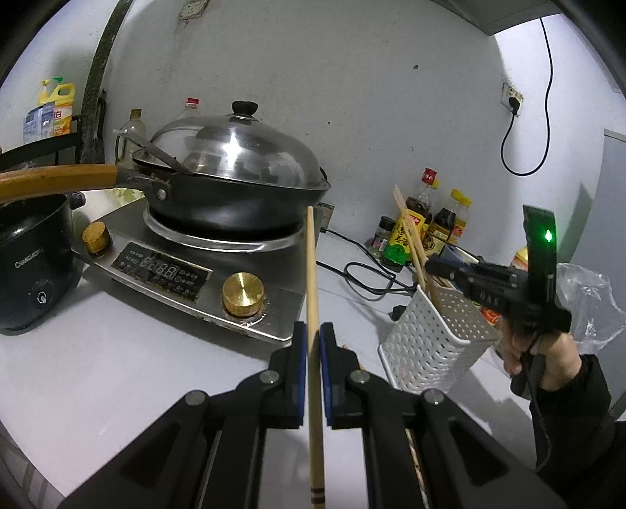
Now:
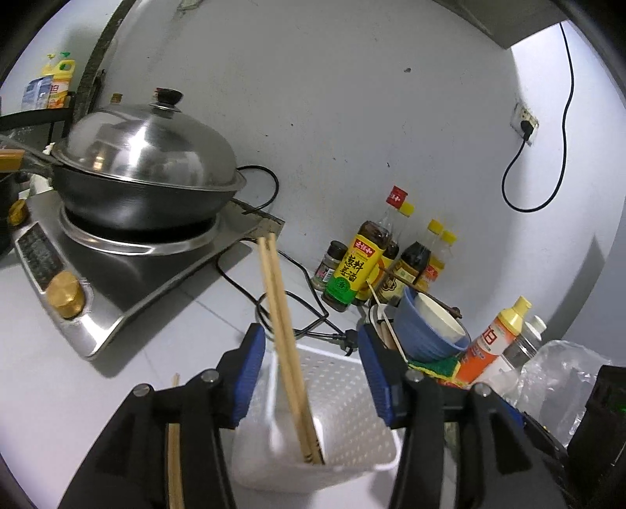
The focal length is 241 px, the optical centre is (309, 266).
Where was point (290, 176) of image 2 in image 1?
[335, 168]
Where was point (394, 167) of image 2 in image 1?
[416, 150]
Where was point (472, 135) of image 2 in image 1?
[472, 116]
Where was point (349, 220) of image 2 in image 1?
[389, 199]
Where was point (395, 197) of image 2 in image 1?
[429, 176]
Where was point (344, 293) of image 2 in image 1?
[400, 256]
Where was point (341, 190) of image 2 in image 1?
[378, 174]
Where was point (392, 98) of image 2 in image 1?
[408, 93]
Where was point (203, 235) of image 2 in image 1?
[301, 230]
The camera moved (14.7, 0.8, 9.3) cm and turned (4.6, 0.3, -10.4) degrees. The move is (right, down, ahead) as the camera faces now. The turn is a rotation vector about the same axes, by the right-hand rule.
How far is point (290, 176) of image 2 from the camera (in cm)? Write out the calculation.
Match in image 1: (335, 168)
Lens distortion: too large to triangulate
Estimated depth ≈ 51.2 cm
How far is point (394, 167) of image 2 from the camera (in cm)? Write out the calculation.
Match in image 1: (416, 150)
Lens distortion: too large to triangulate
Estimated depth ≈ 47.0 cm
